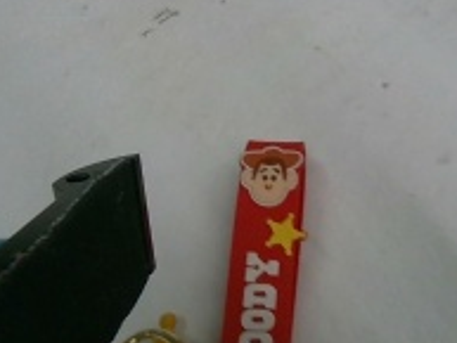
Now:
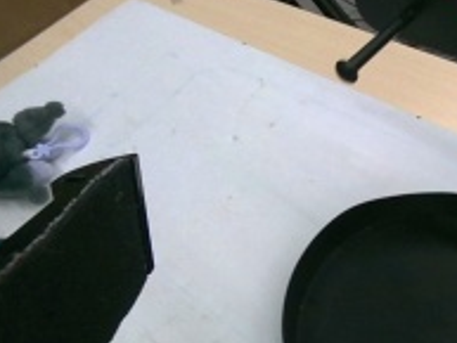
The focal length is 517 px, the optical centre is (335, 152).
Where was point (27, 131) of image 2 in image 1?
out of view
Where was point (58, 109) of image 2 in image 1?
out of view
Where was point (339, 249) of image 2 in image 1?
out of view
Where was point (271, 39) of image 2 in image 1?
out of view
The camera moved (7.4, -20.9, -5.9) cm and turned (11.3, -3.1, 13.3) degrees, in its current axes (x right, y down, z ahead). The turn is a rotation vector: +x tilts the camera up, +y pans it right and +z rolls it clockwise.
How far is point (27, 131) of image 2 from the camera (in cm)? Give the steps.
Same point in image 1: out of view, so can't triangulate
Estimated depth ≈ 42.0 cm
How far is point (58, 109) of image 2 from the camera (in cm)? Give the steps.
Same point in image 1: out of view, so can't triangulate
Estimated depth ≈ 43.4 cm
